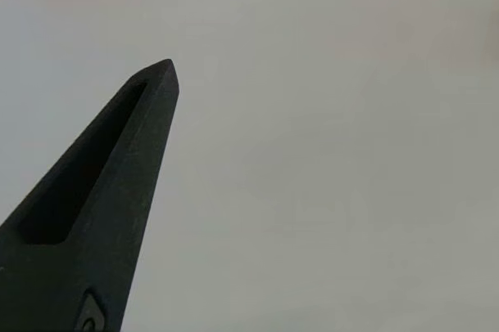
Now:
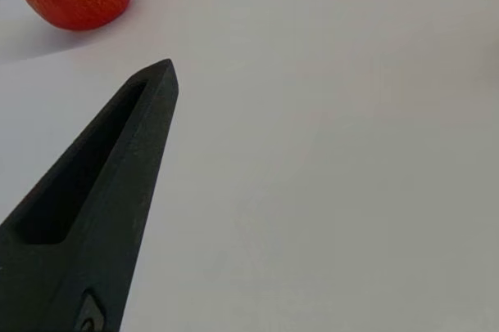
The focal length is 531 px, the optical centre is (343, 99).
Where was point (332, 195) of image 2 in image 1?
[311, 161]
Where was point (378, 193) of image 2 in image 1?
[360, 162]
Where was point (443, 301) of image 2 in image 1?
[423, 280]
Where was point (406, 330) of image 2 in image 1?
[383, 309]
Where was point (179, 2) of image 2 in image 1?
out of view
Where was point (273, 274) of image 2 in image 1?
[245, 240]
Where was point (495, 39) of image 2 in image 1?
[489, 9]
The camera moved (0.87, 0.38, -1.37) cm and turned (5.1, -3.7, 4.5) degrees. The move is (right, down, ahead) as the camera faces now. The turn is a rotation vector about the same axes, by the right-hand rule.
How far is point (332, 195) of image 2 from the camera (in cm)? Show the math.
Match in image 1: (311, 161)
Lens distortion: small
Corrected for the turn = (311, 161) rotated by (-5.1, 3.7, -4.5) degrees = (352, 210)
Parallax in x = 352 - 332 = 20 px
Pixels from centre = 352 - 343 = 9 px
Depth = (focal length * move right - pixels from centre * move ahead) / parallax = (531 * 0.87 - 9 * (-1.37)) / 20 = (461.97 - (-12.33)) / 20 = 474.3 / 20 = 23.7 cm
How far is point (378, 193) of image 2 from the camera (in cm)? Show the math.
Match in image 1: (360, 162)
Lens distortion: small
Corrected for the turn = (360, 162) rotated by (-5.1, 3.7, -4.5) degrees = (402, 208)
Parallax in x = 402 - 378 = 24 px
Pixels from centre = 402 - 343 = 59 px
Depth = (focal length * move right - pixels from centre * move ahead) / parallax = (531 * 0.87 - 59 * (-1.37)) / 24 = (461.97 - (-80.83)) / 24 = 542.8 / 24 = 22.6 cm
